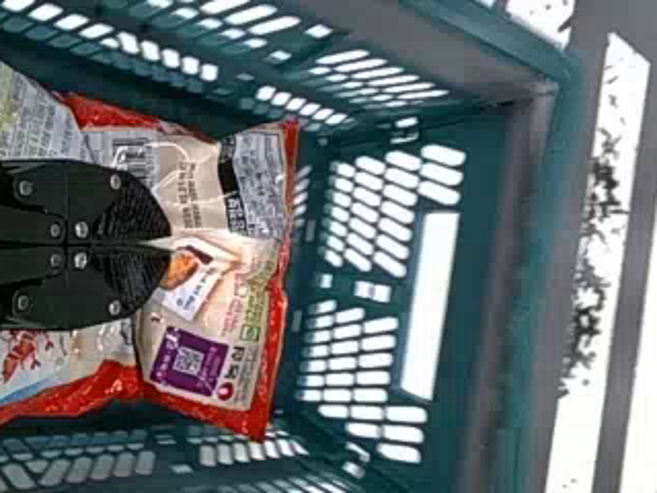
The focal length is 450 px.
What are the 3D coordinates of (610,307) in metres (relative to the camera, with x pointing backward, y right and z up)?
(-2.199, 1.359, -0.293)

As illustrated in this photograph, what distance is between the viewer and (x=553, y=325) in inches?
75.24

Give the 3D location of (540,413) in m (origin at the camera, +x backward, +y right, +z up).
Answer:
(-1.902, 0.889, -0.703)

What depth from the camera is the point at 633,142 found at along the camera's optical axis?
2.212 m

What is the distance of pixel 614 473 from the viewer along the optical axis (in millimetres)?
2348

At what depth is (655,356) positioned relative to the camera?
8.326 ft

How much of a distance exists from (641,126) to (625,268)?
708 mm

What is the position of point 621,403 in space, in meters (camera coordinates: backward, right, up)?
(-2.334, 1.494, -0.806)

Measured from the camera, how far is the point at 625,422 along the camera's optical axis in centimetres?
236.9

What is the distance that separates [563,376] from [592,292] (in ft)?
1.359

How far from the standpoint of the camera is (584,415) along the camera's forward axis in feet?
6.961

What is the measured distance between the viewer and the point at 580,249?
1.992 meters

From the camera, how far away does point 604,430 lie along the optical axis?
224.8cm

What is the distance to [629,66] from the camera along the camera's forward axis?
2143 mm

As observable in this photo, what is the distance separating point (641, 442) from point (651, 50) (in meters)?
2.070
